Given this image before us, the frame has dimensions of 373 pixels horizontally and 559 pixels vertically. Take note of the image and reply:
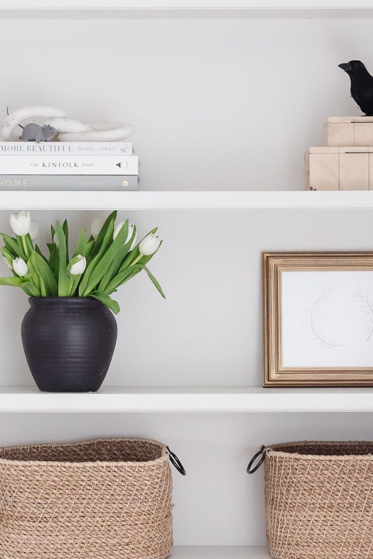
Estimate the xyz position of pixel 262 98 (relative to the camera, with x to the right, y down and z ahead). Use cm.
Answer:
(18, -42, 217)

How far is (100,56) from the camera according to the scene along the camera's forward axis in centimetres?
218

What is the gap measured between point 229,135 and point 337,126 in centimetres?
28

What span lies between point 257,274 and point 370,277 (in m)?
0.26

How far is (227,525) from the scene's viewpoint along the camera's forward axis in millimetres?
2181

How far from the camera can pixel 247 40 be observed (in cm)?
217

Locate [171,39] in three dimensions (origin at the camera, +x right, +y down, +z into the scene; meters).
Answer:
(-0.03, -0.55, 2.17)

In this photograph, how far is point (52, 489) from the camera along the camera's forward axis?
197 cm

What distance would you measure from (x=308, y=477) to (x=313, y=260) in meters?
0.49

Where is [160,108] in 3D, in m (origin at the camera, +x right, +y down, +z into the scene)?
(-0.06, -0.39, 2.18)

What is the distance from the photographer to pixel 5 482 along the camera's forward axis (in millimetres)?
1988

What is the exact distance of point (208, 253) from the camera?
2.18 m

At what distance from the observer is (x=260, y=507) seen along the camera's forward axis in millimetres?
2177

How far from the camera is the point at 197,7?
1964 millimetres

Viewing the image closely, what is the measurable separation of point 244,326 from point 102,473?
480 mm

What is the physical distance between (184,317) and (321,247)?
0.36m

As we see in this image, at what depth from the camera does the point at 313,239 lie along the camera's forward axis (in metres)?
2.18

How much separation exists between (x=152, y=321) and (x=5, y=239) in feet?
1.28
